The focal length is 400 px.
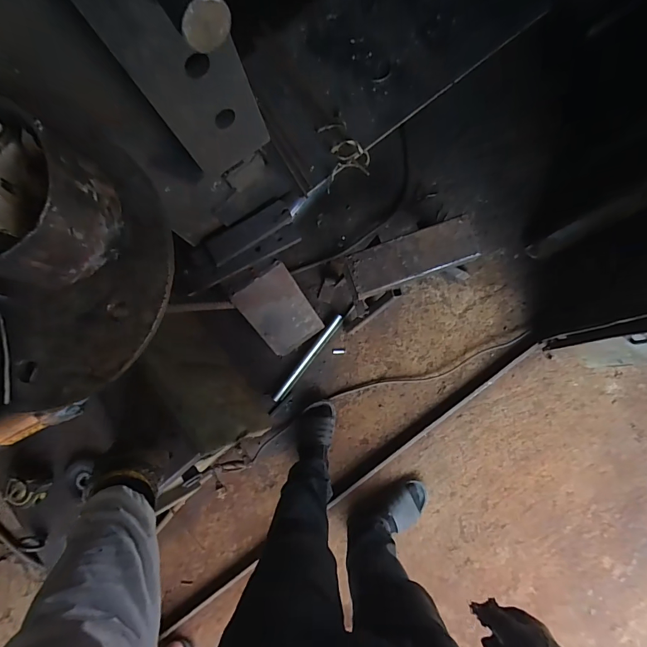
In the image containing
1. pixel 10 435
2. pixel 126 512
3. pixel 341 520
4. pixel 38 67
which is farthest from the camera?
pixel 341 520

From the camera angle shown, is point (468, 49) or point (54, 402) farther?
point (468, 49)

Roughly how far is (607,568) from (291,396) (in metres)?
1.088

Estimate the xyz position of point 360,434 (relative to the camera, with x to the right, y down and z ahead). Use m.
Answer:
(0.110, 0.327, 1.140)

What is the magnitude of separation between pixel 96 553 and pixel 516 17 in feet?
3.713

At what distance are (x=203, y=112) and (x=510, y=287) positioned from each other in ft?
3.077

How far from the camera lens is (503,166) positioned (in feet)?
3.837

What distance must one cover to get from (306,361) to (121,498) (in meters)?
0.760

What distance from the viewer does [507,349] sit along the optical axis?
44.24 inches

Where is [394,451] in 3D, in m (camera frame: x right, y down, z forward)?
(0.207, 0.372, 1.124)

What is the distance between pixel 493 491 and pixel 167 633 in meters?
1.021

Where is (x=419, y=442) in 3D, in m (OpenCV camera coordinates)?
(0.279, 0.345, 1.125)

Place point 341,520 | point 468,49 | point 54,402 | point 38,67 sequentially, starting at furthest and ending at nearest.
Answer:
1. point 341,520
2. point 468,49
3. point 38,67
4. point 54,402

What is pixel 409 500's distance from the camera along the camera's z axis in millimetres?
1091

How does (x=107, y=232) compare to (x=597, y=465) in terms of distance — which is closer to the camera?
(x=107, y=232)

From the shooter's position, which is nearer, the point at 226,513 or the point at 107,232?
the point at 107,232

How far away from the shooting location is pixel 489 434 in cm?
111.9

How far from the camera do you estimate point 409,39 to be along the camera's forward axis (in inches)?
33.42

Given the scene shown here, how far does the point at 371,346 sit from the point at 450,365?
0.762 ft

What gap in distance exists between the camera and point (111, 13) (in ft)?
1.318

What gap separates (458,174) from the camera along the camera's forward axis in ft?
3.993

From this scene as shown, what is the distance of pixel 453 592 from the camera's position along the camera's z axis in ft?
3.646

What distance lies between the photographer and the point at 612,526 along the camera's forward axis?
44.41 inches
